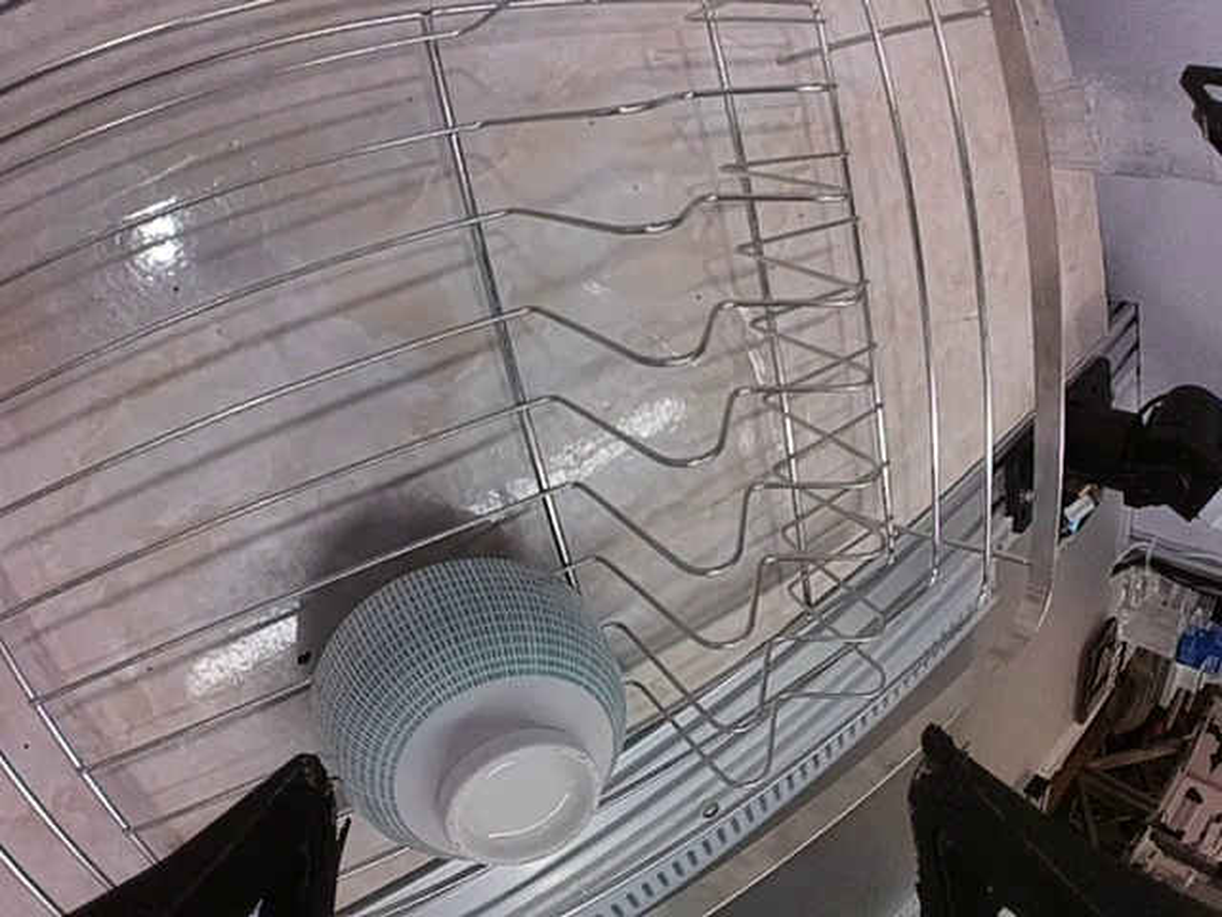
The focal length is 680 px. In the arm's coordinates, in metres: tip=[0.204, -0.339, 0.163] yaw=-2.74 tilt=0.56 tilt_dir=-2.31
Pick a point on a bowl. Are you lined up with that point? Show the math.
Bowl: at (472, 711)
Where the gripper would land: (395, 518)
Gap right in the image ≈ 0.001 m
Gap up in the image ≈ -0.037 m
Image right, in the arm's axes = (cos(yaw), sin(yaw)) = (cos(-2.74), sin(-2.74)) = (-0.920, -0.391)
Image up, in the arm's axes = (-sin(yaw), cos(yaw)) = (0.391, -0.920)
Move = gap right × image right + gap up × image up = 0.001 × (-0.920, -0.391) + (-0.037) × (0.391, -0.920) = (-0.015, 0.034) m
Goal = tip + move = (0.204, -0.339) + (-0.015, 0.034) = (0.189, -0.305) m
Distance to move = √((-0.015)² + 0.034²) = 0.037 m
Lined up (within 0.02 m)? 0.037 ≥ 0.02, so no
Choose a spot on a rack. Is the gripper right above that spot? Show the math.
Rack: at (214, 507)
Where the gripper would land: (395, 518)
Gap right in the image ≈ -0.063 m
Gap up in the image ≈ 0.014 m
Image right, in the arm's axes = (cos(yaw), sin(yaw)) = (cos(-2.74), sin(-2.74)) = (-0.920, -0.391)
Image up, in the arm's axes = (-sin(yaw), cos(yaw)) = (0.391, -0.920)
Move = gap right × image right + gap up × image up = -0.063 × (-0.920, -0.391) + 0.014 × (0.391, -0.920) = (0.063, 0.012) m
Goal = tip + move = (0.204, -0.339) + (0.063, 0.012) = (0.267, -0.327) m
Distance to move = √(0.063² + 0.012²) = 0.064 m
Lined up (within 0.02 m)? 0.064 ≥ 0.02, so no
